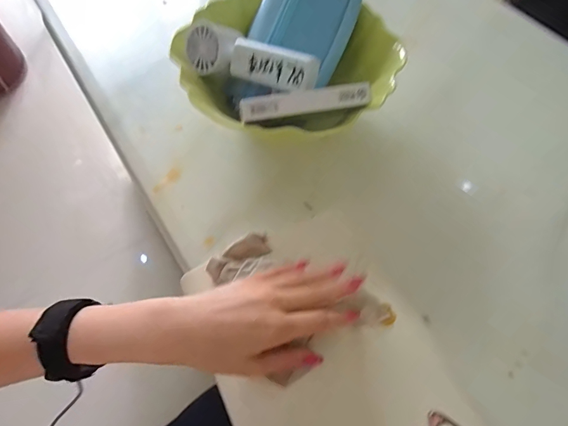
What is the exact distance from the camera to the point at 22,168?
1428 mm

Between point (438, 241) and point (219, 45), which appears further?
point (438, 241)

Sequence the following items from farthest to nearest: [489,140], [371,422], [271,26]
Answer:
[489,140] → [271,26] → [371,422]

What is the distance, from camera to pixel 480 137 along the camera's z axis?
510 millimetres

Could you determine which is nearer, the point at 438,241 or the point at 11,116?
the point at 438,241

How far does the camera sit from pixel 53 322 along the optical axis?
0.273 metres

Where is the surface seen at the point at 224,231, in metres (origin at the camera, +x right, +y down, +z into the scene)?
(-0.067, 0.020, 0.421)

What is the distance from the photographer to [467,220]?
0.465m

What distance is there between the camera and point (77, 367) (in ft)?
0.938

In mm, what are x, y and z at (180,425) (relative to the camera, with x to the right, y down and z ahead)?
(-147, 304, 537)

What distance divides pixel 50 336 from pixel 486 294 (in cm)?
42.0

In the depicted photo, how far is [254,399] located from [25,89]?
1.383 m

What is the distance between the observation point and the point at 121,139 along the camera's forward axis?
50.3cm

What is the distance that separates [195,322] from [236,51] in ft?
0.972

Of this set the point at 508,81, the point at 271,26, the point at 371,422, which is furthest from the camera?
the point at 508,81

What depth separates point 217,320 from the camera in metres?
0.278

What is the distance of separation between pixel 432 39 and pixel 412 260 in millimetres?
371

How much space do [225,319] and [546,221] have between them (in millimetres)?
387

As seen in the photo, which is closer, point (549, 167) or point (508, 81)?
point (549, 167)

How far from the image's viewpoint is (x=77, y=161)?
1.522 meters

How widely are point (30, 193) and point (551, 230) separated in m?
1.678

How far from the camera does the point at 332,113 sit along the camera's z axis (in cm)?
38.2

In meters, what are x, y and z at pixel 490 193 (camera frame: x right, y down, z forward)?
(0.259, -0.025, 0.470)
